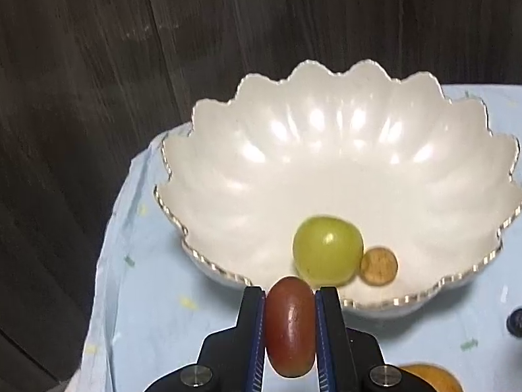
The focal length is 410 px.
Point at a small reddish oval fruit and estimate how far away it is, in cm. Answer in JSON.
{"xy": [288, 302], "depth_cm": 11.2}
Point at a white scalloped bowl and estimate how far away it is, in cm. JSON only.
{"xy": [365, 148], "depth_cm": 39.1}
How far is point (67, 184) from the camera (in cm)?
45.6
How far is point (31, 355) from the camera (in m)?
0.54
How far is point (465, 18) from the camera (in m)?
0.56
